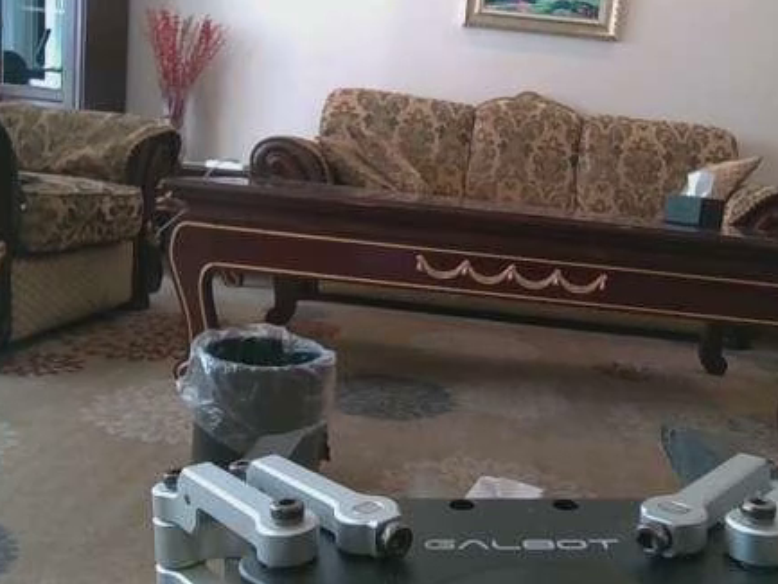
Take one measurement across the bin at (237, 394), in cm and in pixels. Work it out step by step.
Real size: about 24.6 cm
Opposite edges: (178, 393), (332, 396)
Size in the image = sqrt((332 - 178)^2 + (396 - 393)^2) = 154 px
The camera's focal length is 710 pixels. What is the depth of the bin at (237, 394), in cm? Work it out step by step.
Distance = focal length * real size / size in the image = 710 * 24.6 / 154 = 113.4 cm
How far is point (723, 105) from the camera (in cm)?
358.2
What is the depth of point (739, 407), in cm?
202.3
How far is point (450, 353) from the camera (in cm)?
231.6
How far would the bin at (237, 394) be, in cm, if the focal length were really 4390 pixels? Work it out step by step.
Distance = focal length * real size / size in the image = 4390 * 24.6 / 154 = 701.3 cm
